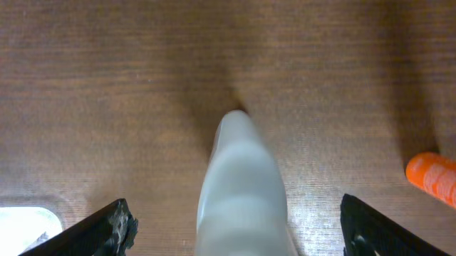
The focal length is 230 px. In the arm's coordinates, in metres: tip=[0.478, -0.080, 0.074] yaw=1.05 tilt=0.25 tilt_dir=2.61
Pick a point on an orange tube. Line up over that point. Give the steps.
Orange tube: at (431, 169)
Where the gripper would land: (226, 154)
Offset right in the image ≈ 0.140 m
Offset up in the image ≈ -0.004 m
Image right, in the arm's axes = (cos(yaw), sin(yaw)) = (cos(1.05), sin(1.05)) = (0.498, 0.867)
Image up, in the arm's axes = (-sin(yaw), cos(yaw)) = (-0.867, 0.498)
Move = offset right × image right + offset up × image up = 0.140 × (0.498, 0.867) + (-0.004) × (-0.867, 0.498) = (0.073, 0.119) m
Target = tip + move = (0.478, -0.080) + (0.073, 0.119) = (0.551, 0.039) m
Length of the move = √(0.073² + 0.119²) = 0.140 m
Lined up before the move (within 0.02 m)? 0.140 ≥ 0.02, so no
